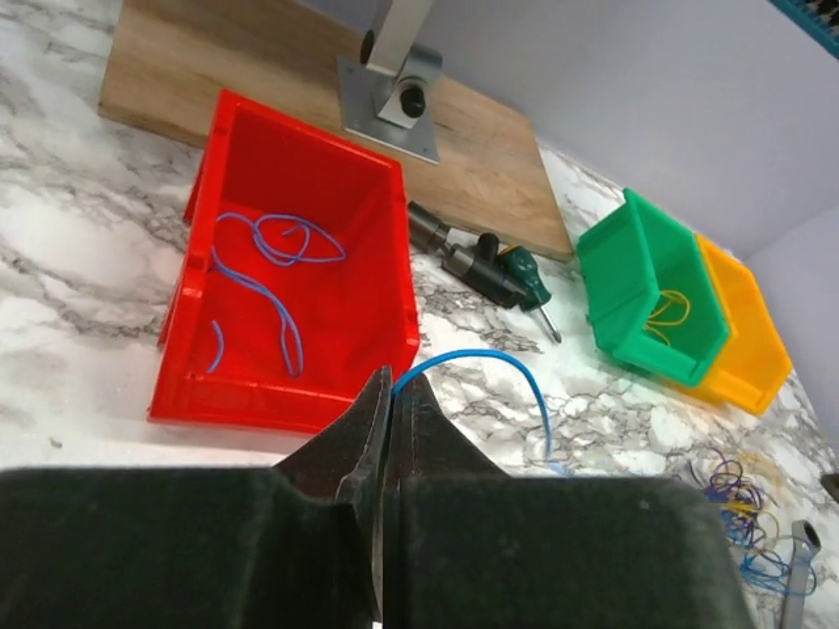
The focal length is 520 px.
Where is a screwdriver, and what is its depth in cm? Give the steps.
Location: (517, 261)
Endpoints: (509, 247), (558, 343)
Apparent size = sqrt((558 - 509)**2 + (343 - 247)**2) = 108 px
Actual size ~ 9.8 cm
Depth = focal length * actual size / apparent size = 520 * 9.8 / 108 = 47.2 cm
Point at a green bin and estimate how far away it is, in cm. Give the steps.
Location: (636, 254)
Endpoints: (578, 243), (723, 344)
Apparent size = sqrt((723 - 578)**2 + (344 - 243)**2) = 177 px
Actual size ~ 17.9 cm
Depth = focal length * actual size / apparent size = 520 * 17.9 / 177 = 52.6 cm
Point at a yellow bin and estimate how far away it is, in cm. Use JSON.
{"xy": [753, 366], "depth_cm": 58.8}
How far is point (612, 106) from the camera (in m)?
0.649
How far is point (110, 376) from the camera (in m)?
0.257
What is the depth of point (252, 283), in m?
0.324
